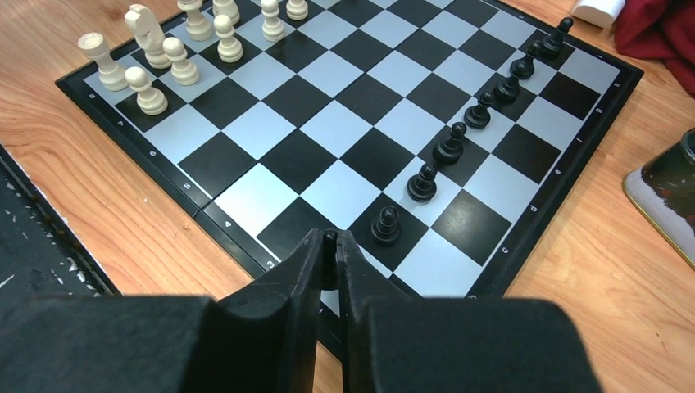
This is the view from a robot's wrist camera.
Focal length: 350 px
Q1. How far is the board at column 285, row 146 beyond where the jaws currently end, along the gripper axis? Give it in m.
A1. 0.071

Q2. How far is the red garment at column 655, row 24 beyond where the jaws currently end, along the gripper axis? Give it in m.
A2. 0.190

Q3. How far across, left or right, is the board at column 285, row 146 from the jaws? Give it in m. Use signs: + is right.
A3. -0.028

